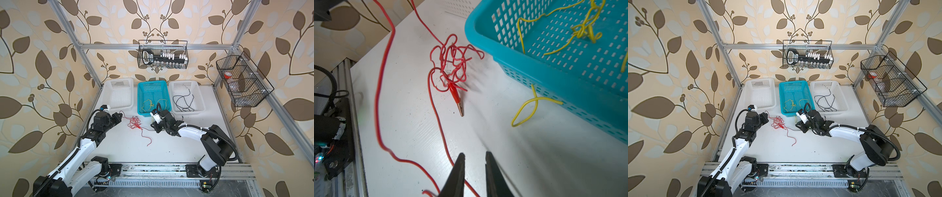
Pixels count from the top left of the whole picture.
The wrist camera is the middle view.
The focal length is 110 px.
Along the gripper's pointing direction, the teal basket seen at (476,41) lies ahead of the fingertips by 0.068m.
